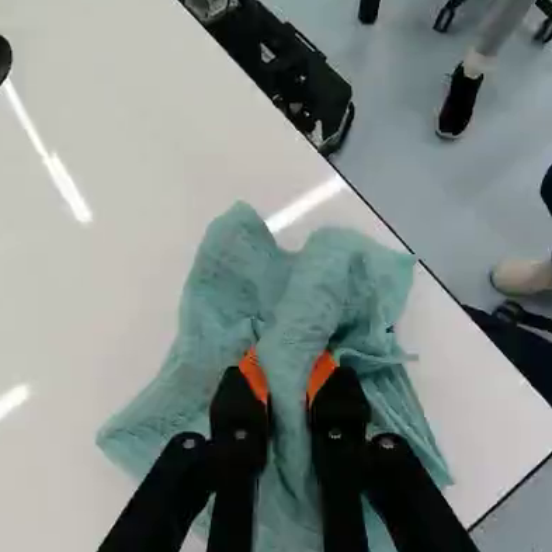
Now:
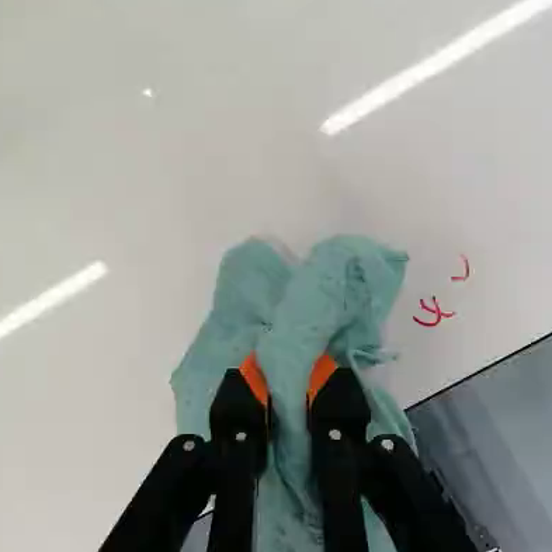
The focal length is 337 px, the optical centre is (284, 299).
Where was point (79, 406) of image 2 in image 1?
out of view
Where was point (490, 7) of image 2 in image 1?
[270, 199]
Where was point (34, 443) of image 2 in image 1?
out of view
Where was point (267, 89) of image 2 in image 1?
[22, 298]
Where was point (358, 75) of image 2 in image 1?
[130, 277]
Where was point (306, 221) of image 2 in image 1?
[61, 467]
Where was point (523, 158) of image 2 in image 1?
hidden
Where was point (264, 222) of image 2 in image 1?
[5, 473]
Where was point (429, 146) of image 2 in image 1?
hidden
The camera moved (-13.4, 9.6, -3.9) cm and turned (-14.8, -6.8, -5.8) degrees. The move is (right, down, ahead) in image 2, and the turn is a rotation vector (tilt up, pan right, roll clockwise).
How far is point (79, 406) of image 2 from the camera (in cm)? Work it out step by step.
In image 1: out of view, so can't triangulate
Depth: about 29.4 cm
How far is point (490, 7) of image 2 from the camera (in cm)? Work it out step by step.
In image 1: (270, 199)
Lens distortion: too large to triangulate
Depth: about 25.7 cm
